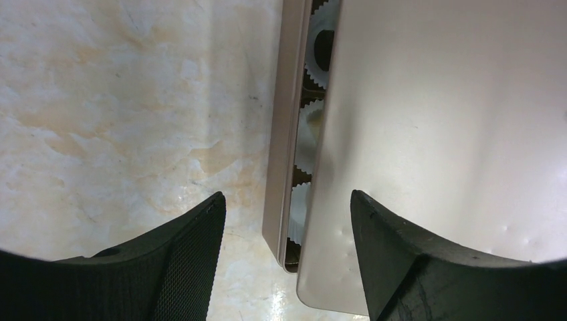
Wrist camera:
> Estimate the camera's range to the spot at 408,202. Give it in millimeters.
Roughly 173 millimeters.
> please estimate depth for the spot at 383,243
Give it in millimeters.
Roughly 97 millimeters.
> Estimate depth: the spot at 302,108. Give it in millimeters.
Roughly 240 millimeters.
